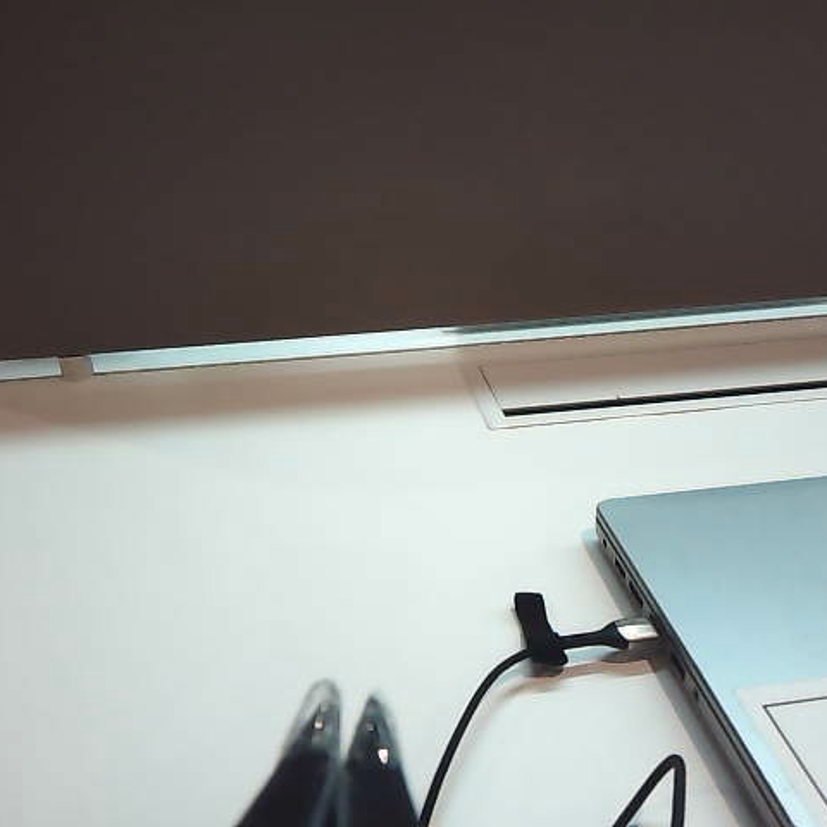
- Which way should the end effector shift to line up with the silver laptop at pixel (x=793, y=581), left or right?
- right
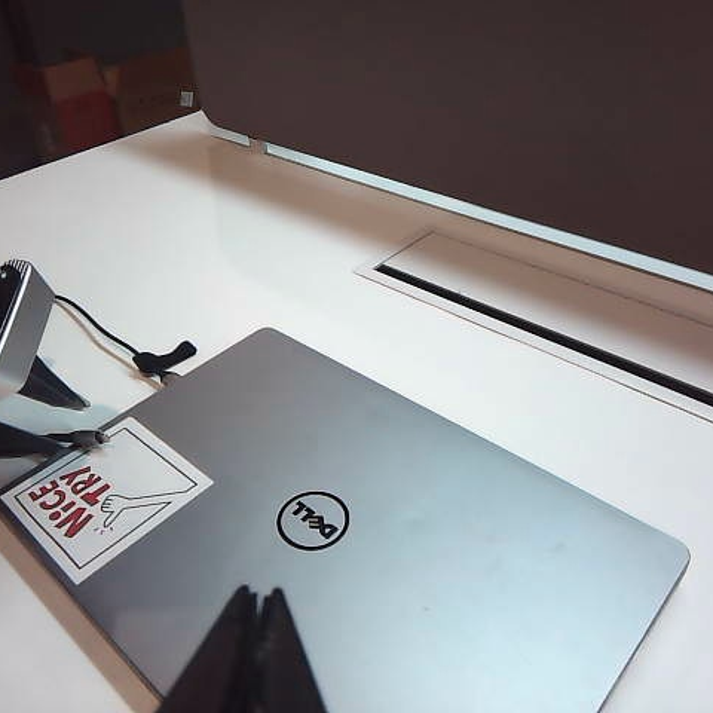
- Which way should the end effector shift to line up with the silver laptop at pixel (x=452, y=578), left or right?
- right
